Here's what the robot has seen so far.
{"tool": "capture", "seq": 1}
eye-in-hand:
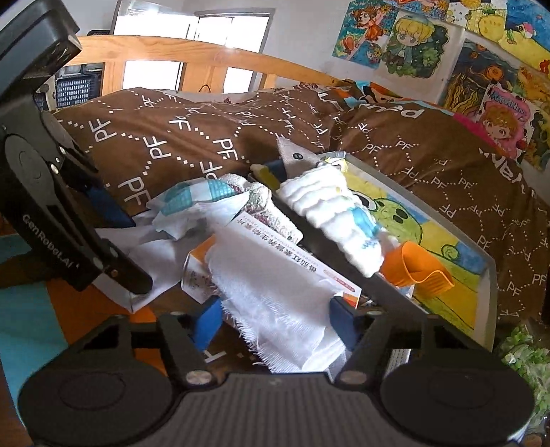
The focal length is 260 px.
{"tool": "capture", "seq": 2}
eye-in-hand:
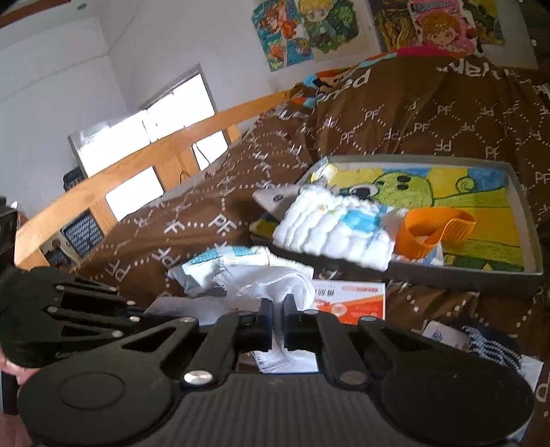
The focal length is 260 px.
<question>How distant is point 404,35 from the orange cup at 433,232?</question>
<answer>967 millimeters.</answer>
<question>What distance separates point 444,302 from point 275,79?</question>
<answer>1301 millimeters.</answer>
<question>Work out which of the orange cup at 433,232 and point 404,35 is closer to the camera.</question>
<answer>The orange cup at 433,232.</answer>
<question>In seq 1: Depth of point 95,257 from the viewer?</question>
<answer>111 millimeters.</answer>
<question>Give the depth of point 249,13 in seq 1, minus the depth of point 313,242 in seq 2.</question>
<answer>1085 millimeters.</answer>
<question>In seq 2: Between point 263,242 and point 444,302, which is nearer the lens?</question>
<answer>Point 444,302.</answer>
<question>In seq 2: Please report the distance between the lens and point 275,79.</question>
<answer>1211 millimeters.</answer>
